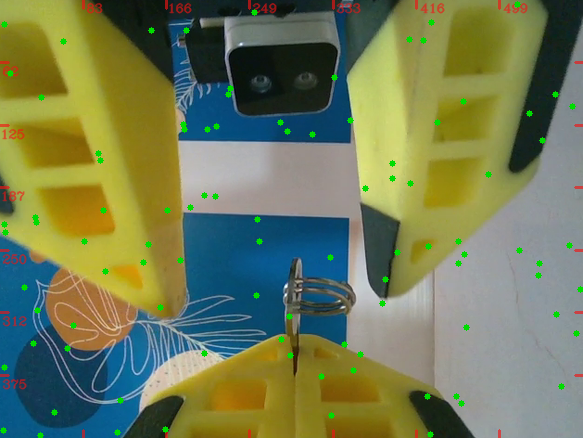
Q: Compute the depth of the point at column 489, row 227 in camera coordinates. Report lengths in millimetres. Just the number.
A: 370
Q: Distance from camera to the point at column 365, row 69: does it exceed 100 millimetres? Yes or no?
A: no
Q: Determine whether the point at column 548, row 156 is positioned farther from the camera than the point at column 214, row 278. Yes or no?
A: no
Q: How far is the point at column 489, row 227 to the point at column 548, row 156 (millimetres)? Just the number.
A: 108
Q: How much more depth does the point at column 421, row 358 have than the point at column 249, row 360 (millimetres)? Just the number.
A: 463
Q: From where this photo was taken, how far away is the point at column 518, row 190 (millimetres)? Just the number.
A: 68
